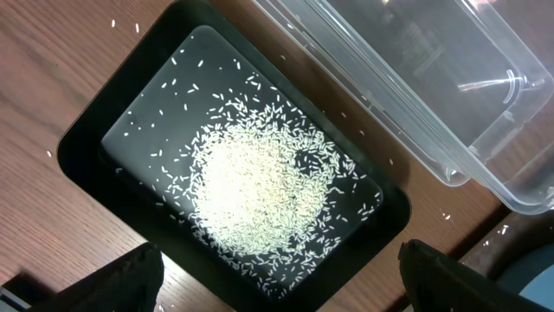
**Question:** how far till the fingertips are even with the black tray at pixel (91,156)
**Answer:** About 6.5 inches.

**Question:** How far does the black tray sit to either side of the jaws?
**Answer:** 7.0 inches to the left, approximately.

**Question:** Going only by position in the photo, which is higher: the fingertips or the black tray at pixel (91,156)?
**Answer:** The black tray at pixel (91,156) is higher in the photo.

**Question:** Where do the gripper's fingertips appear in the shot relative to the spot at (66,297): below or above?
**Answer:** The gripper's fingertips appear above the spot at (66,297) in the shot.

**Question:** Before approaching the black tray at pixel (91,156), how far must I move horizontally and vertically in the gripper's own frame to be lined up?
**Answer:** Shift 7.0 inches to the left and 1.7 inches down.

